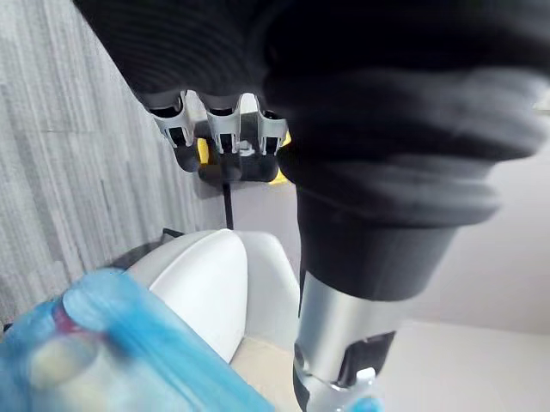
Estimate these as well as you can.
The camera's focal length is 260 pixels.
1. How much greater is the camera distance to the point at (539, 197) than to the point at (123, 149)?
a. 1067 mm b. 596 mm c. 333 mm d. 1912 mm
c
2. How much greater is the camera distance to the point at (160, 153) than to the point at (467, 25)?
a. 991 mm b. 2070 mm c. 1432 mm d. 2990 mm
a
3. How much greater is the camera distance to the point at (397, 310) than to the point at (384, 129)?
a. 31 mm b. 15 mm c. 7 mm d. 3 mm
a
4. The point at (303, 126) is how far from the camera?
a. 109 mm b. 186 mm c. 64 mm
c
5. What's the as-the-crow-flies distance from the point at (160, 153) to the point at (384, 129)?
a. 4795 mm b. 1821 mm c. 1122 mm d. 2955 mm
c
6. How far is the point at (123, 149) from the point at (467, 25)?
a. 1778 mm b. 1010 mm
b
